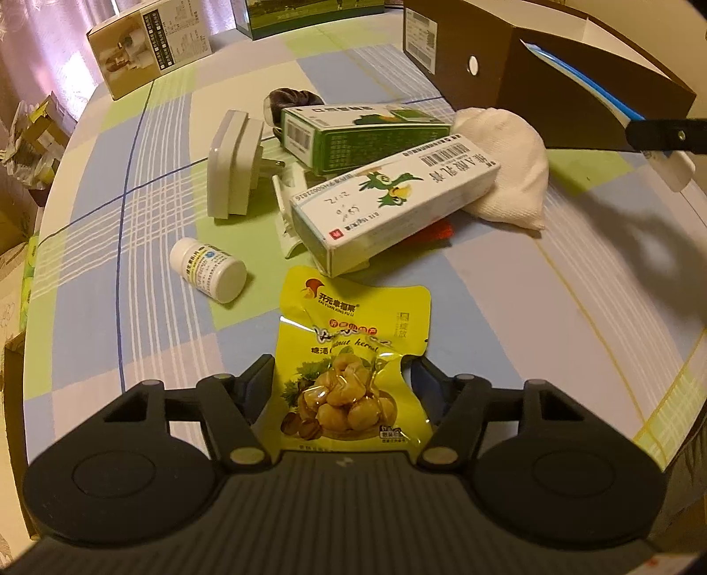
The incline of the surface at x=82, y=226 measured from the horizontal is 0°.
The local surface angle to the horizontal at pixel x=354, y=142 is 69°.
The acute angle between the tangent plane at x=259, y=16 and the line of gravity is 1°.
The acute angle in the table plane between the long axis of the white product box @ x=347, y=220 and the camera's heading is 58°.
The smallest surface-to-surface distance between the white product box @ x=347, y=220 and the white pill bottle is 39 mm.
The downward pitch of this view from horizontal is 61°.
